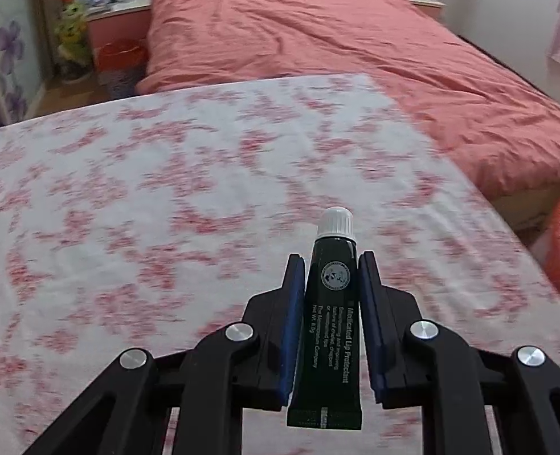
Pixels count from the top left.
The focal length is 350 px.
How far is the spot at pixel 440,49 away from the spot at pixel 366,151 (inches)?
50 in
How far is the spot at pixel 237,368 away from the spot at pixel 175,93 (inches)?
16 in
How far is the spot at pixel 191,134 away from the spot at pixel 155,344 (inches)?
9 in
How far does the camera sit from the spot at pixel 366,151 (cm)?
34 cm
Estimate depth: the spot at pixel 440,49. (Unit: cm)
124 cm
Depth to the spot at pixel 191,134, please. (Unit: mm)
346 mm
